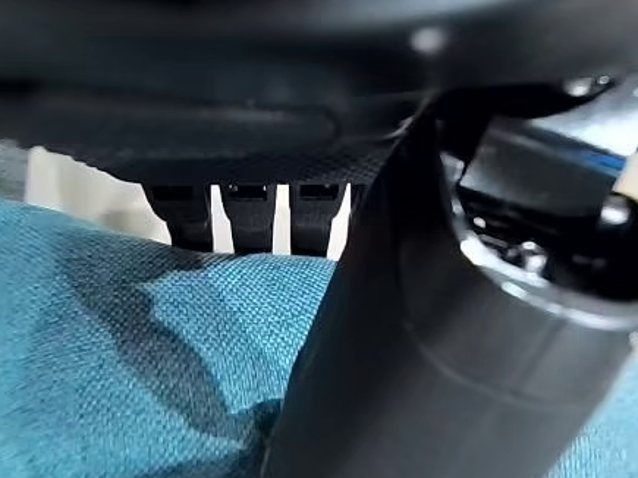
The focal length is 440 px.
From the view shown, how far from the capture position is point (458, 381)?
0.057m

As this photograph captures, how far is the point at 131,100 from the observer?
0.055 meters

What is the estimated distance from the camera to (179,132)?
0.204 ft

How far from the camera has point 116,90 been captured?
53mm

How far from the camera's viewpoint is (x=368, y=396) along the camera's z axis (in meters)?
0.065

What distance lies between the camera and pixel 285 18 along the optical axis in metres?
0.046

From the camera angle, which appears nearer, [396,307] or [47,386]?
[396,307]

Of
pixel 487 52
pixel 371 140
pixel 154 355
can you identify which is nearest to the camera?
pixel 487 52

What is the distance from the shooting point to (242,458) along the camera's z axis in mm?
83

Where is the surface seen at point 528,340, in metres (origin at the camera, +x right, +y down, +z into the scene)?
(0.024, 0.012, 0.053)

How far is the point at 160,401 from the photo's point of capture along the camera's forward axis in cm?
8.8

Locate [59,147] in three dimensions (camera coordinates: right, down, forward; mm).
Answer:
(-40, -14, 67)

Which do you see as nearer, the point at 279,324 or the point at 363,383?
the point at 363,383

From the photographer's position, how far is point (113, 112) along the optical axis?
5.7 centimetres

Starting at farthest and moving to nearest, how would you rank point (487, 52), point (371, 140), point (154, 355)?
point (154, 355), point (371, 140), point (487, 52)

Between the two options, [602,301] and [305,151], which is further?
[305,151]

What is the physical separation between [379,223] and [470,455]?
0.034 metres

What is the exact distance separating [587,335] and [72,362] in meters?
0.092

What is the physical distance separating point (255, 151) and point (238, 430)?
53mm

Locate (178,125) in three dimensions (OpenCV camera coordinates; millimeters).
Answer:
(-20, -16, 60)

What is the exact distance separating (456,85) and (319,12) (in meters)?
0.019

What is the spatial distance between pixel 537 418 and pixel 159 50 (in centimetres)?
6.4
